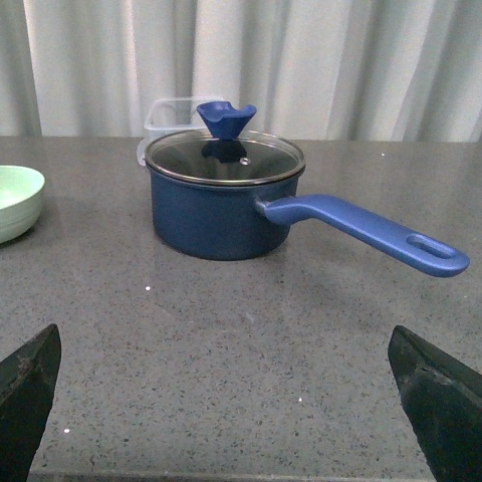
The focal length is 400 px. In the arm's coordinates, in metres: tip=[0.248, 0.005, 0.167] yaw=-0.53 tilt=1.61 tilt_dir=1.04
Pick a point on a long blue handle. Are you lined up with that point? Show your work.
Long blue handle: pixel (365, 231)
Spot straight below the gripper: below the image
Error right in the image ≈ 0.117 m
Error up in the image ≈ 0.173 m
Image right, in the arm's axes = (cos(yaw), sin(yaw)) = (cos(-0.53), sin(-0.53)) = (0.863, -0.506)
Image up, in the arm's axes = (-sin(yaw), cos(yaw)) = (0.506, 0.863)
Move = error right × image right + error up × image up = 0.117 × (0.863, -0.506) + 0.173 × (0.506, 0.863) = (0.189, 0.090) m
Target = tip + move = (0.248, 0.005) + (0.189, 0.090) = (0.437, 0.095) m
Distance to move = √(0.189² + 0.090²) = 0.209 m
Lined up (within 0.02 m)? 0.209 ≥ 0.02, so no
